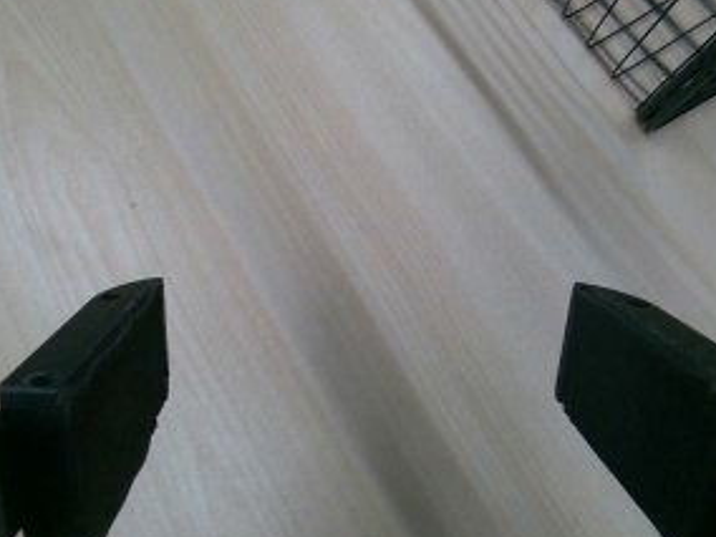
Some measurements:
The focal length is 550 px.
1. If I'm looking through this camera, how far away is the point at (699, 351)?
3.0 in.
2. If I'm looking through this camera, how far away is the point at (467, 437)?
6.6 in.
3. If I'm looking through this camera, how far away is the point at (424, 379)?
6.8 in.
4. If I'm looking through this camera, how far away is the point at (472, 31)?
7.6 in.
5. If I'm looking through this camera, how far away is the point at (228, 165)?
7.3 in.
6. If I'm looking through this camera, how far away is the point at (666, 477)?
3.1 in.
